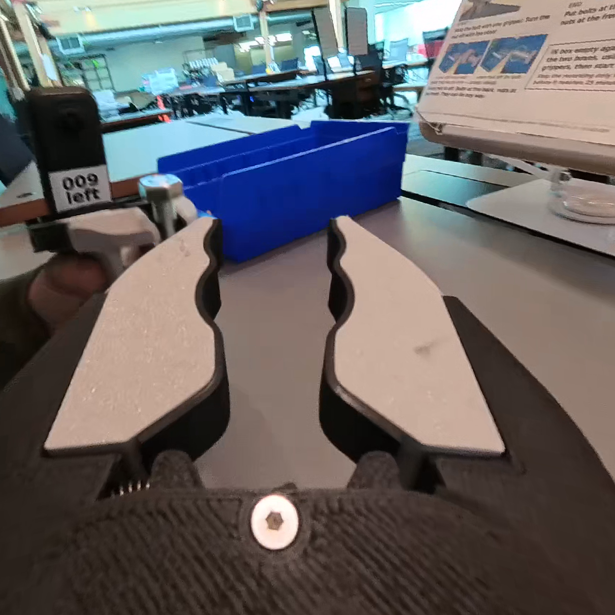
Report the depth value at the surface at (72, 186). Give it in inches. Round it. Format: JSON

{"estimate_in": 10}

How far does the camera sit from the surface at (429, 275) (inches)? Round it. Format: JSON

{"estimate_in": 15}

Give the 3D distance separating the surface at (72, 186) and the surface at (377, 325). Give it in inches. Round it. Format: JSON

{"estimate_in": 10}

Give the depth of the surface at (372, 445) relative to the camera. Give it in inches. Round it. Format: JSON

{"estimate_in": 3}

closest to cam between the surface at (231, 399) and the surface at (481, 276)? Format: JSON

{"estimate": "surface at (231, 399)"}

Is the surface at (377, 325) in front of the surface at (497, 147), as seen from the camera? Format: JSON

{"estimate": true}

